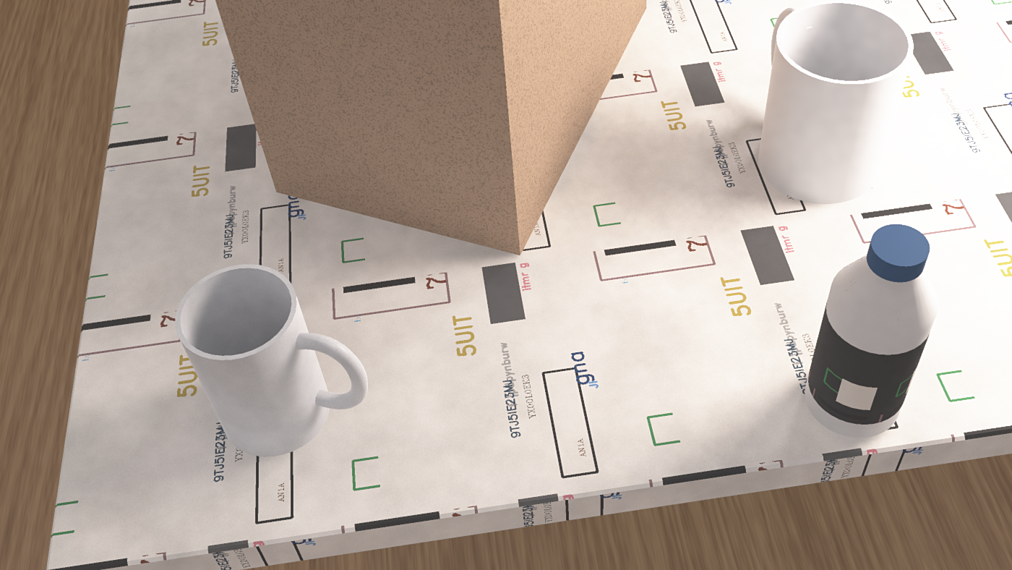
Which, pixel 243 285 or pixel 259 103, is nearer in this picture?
pixel 243 285

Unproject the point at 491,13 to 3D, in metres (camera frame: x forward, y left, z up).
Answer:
(0.630, 0.008, 0.154)

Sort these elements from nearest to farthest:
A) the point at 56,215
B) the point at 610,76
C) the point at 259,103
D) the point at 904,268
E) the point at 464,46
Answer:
the point at 904,268
the point at 464,46
the point at 259,103
the point at 610,76
the point at 56,215

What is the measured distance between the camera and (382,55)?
0.690 m

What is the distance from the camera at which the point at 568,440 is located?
688mm

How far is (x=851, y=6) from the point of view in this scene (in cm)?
77.0

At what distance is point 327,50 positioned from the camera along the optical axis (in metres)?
0.706

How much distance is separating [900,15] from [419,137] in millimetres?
455

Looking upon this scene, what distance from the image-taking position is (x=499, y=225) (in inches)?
30.37

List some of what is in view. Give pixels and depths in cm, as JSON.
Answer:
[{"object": "mug", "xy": [271, 377], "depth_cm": 63.8}]

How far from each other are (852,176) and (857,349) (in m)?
0.207

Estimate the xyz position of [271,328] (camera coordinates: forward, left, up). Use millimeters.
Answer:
(704, 149, -28)

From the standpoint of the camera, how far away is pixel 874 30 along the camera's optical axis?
2.535 ft

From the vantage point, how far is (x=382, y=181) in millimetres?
785

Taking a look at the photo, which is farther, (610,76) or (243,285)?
(610,76)

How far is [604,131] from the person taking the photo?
0.865m

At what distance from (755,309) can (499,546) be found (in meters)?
0.967

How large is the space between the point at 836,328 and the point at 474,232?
0.900ft
